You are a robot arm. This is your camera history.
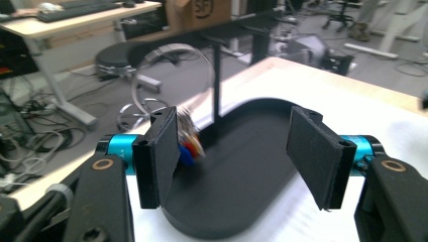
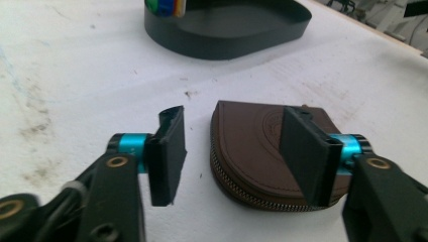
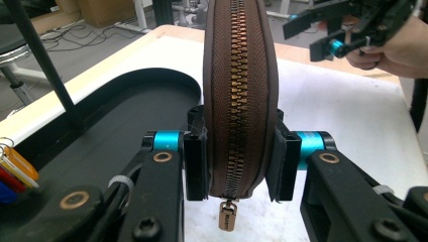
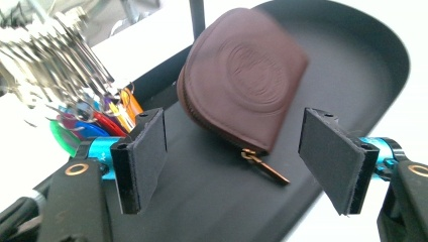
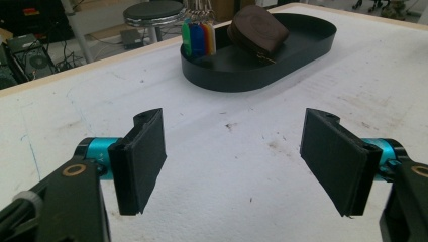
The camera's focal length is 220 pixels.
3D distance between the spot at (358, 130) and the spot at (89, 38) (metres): 2.5
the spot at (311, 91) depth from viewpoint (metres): 0.3
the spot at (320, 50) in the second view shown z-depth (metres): 0.3
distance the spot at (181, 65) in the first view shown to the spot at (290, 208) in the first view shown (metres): 2.0
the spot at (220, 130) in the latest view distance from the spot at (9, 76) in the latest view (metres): 1.5
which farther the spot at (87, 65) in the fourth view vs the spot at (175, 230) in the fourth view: spot at (175, 230) in the fourth view
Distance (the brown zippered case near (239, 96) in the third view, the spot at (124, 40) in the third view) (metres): 2.2
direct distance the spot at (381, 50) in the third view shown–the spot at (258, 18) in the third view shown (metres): 0.3
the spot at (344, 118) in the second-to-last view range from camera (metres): 0.2
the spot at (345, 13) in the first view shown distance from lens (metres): 3.1
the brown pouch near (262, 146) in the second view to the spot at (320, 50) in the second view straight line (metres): 0.3
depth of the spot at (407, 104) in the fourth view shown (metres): 0.2
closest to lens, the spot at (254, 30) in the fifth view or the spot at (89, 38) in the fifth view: spot at (254, 30) in the fifth view
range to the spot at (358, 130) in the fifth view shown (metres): 0.2
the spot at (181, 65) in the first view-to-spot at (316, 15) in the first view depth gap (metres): 1.4
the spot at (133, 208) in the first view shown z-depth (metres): 0.3
